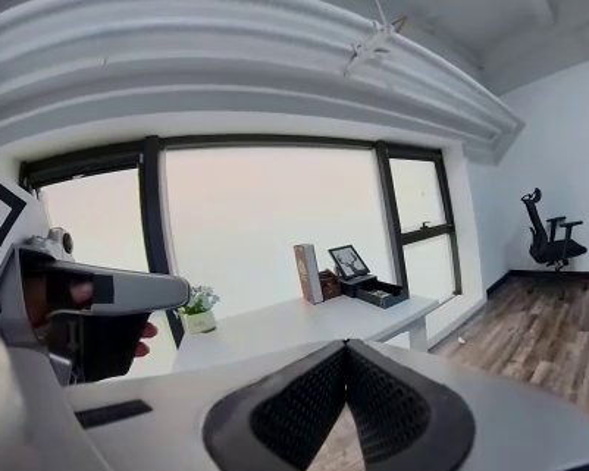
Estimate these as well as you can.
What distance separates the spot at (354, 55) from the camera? about 971 millimetres
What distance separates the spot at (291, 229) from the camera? about 1529 millimetres
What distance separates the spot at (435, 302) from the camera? about 682 millimetres
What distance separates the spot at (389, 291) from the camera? about 888 millimetres
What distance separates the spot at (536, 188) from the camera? about 1388 millimetres
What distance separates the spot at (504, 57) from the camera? about 1569 millimetres
